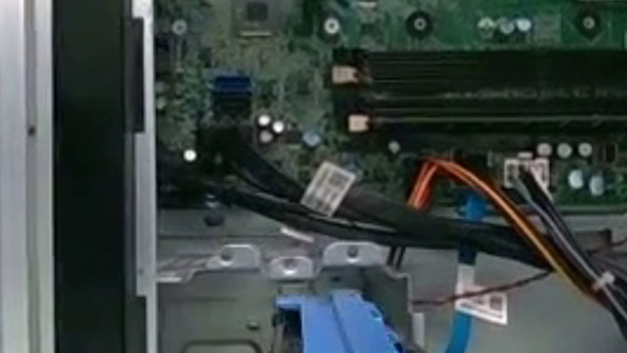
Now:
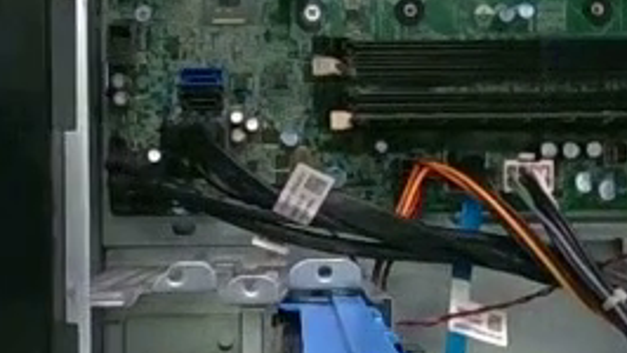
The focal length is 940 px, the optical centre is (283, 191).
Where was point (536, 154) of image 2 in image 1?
[533, 153]
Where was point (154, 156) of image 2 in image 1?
[190, 155]
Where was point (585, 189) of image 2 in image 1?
[577, 185]
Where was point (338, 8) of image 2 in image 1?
[354, 22]
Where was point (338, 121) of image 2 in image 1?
[355, 123]
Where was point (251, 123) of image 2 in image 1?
[277, 125]
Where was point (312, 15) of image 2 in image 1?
[331, 28]
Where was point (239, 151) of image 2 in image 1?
[266, 151]
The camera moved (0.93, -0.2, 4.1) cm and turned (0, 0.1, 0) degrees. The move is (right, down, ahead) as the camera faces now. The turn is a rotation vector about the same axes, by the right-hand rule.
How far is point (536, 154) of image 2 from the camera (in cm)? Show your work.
Same point in image 1: (533, 153)
Lens distortion: small
Corrected for the turn = (533, 153) rotated by (0, -0.1, 0) degrees = (531, 153)
Disparity in x = 531 - 536 = -5 px, too small to triangulate
Depth ≈ 36.2 cm
